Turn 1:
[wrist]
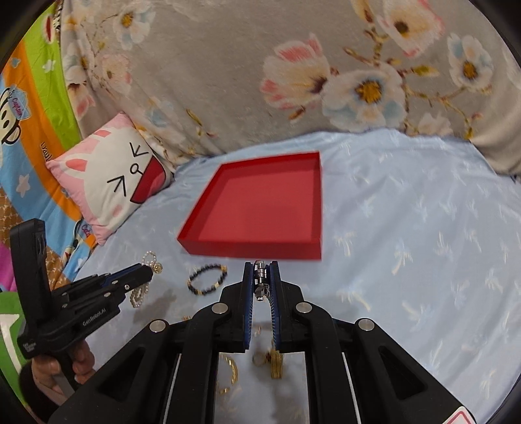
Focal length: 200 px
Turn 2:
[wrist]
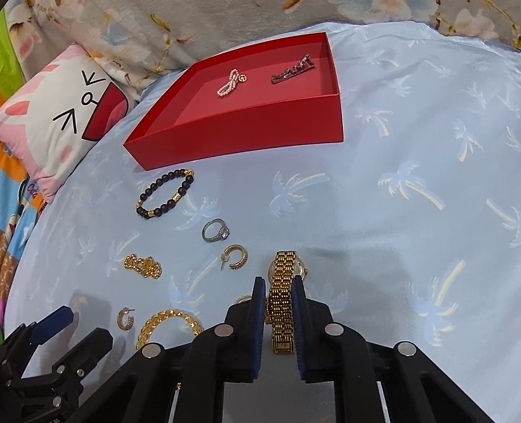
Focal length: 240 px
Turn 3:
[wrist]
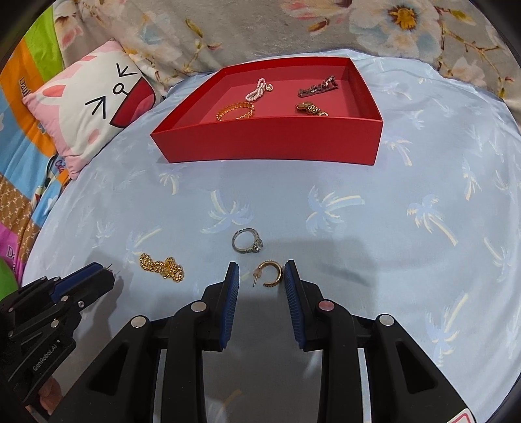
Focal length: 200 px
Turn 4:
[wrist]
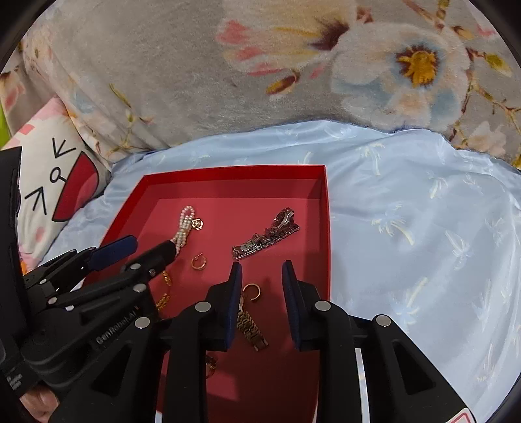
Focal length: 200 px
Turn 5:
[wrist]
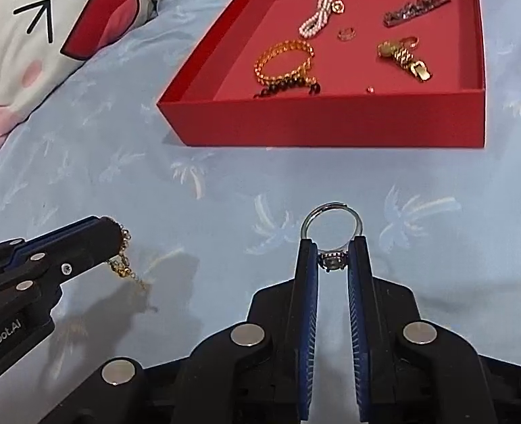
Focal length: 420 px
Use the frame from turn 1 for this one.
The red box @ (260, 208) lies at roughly 15.9 inches from the camera.
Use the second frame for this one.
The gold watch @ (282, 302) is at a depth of 4.9 inches.
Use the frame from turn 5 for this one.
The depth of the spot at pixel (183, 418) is 2.4 inches.
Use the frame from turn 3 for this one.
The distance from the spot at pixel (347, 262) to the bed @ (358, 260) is 0.3 inches.
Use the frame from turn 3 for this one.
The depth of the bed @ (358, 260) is 4.8 inches.
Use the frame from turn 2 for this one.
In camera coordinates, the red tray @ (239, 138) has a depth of 8.5 inches.
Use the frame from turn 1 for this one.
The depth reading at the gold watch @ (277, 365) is 7.5 inches.
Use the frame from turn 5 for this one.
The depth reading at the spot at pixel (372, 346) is 3.0 inches.
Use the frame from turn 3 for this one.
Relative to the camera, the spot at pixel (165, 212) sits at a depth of 7.3 inches.
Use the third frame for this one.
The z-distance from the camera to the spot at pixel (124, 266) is 6.2 inches.
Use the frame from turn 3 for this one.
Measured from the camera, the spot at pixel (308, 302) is 3.2 inches away.
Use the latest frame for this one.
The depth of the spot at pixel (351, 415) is 7.2 inches.
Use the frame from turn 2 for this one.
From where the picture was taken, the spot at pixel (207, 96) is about 14.0 inches away.
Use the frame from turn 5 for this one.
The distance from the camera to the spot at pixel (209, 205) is 11.9 inches.
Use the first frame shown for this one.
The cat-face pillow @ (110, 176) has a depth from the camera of 19.0 inches.
